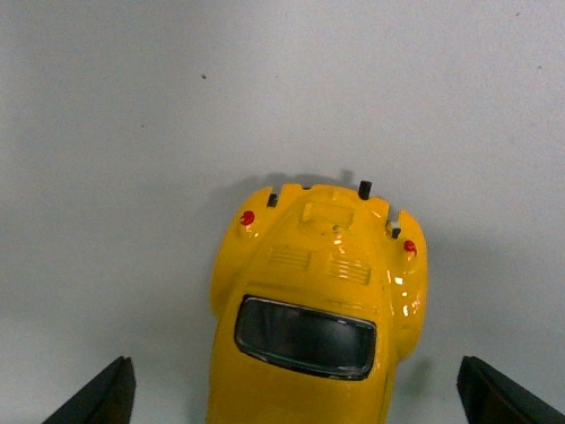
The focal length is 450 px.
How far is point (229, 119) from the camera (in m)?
0.10
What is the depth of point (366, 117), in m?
0.09
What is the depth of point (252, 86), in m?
0.10
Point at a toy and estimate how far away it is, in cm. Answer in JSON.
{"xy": [320, 280], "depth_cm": 8.4}
